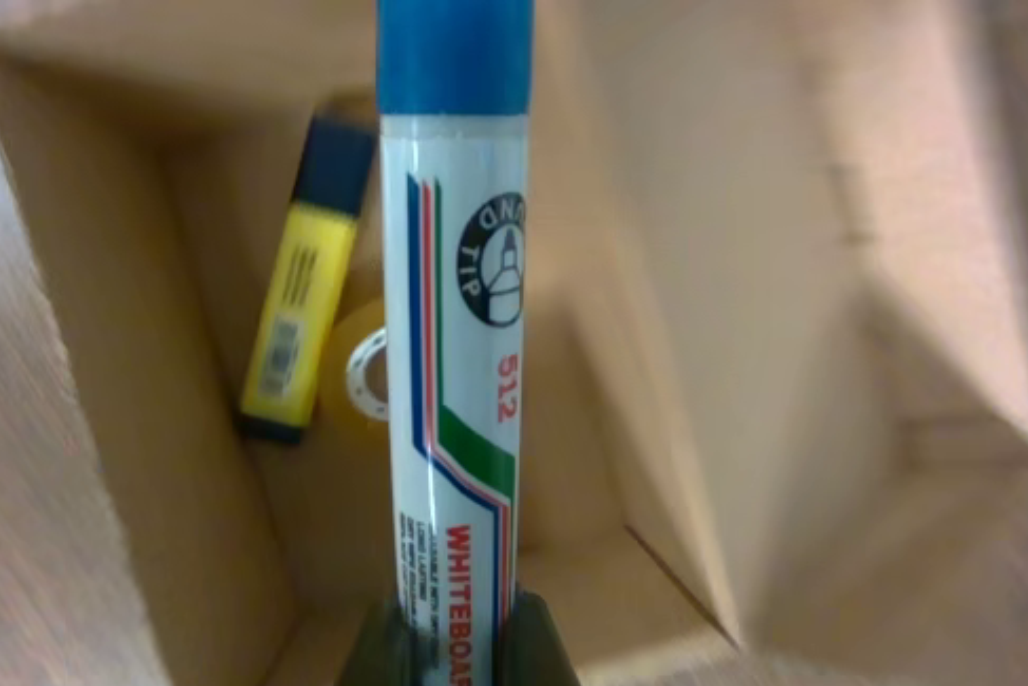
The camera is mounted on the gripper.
longest side of the yellow highlighter: 12cm
the yellow highlighter at (x=326, y=197) / the tape roll at (x=353, y=389) distance: 7cm
less depth (the blue-capped whiteboard marker vs the tape roll): the blue-capped whiteboard marker
range to the yellow highlighter: 24cm
